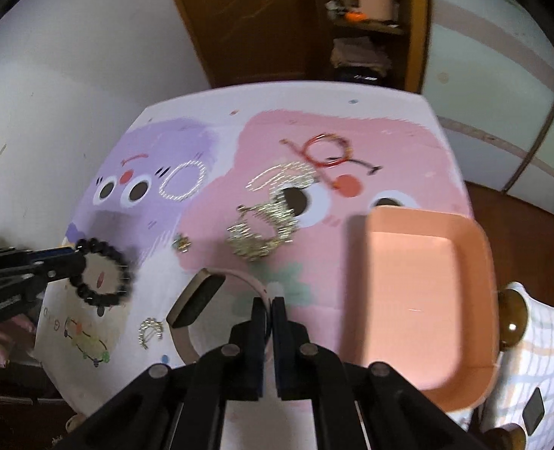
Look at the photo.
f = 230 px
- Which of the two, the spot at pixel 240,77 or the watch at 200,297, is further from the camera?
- The spot at pixel 240,77.
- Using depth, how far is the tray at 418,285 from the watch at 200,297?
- 19.7 centimeters.
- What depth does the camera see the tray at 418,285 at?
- 19.2 centimeters.
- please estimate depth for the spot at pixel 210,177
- 30.5 centimeters.
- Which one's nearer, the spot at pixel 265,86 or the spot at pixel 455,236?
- The spot at pixel 455,236.
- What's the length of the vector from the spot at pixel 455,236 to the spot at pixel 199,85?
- 175.8 centimeters.
